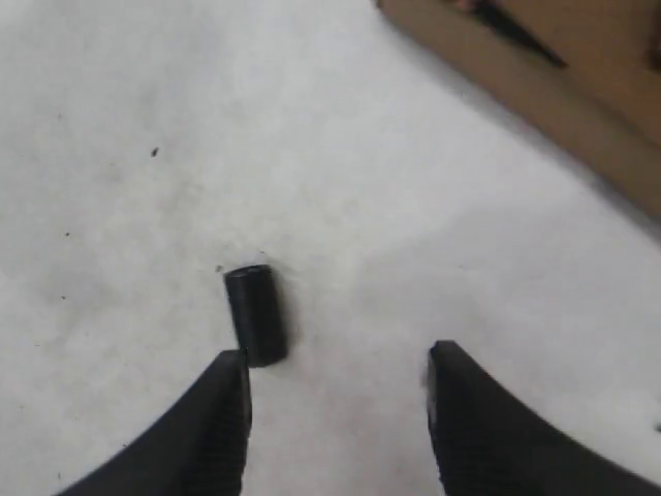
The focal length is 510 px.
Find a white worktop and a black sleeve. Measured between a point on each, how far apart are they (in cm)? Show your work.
White worktop: pixel (125, 124), depth ≈ 19.9 cm
Black sleeve: pixel (255, 313), depth ≈ 18.2 cm
Gap across the image ≈ 8.9 cm
Depth gap = 19.9 - 18.2 = 1.7 cm
Total distance = √(gap across the image² + depth gap²) = √(8.9² + 1.7²) = 9.1 cm
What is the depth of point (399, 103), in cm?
18.9
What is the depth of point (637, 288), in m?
0.18
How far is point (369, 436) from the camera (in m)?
0.19
